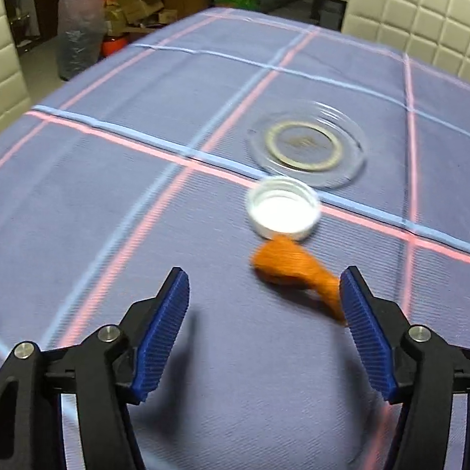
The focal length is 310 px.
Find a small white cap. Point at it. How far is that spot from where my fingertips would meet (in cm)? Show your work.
Where the fingertips would meet: pixel (266, 285), depth ≈ 12.9 cm
Small white cap: pixel (280, 206), depth ≈ 17.3 cm
Ahead = object depth - fingertip depth = 17.3 - 12.9 = 4.4 cm
Right of the fingertips ≈ 0.8 cm
Down from the fingertips ≈ -3.4 cm
Straight-line distance = sqrt(ahead^2 + right^2 + down^2) = sqrt(4.4^2 + 0.8^2 + (-3.4)^2) = 5.6 cm
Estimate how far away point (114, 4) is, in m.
1.703
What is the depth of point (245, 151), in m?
0.212
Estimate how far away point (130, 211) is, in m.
0.168
